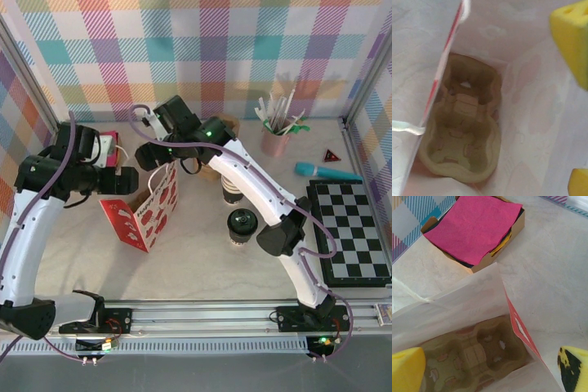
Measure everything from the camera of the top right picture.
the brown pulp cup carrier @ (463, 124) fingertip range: 0.221 meters.
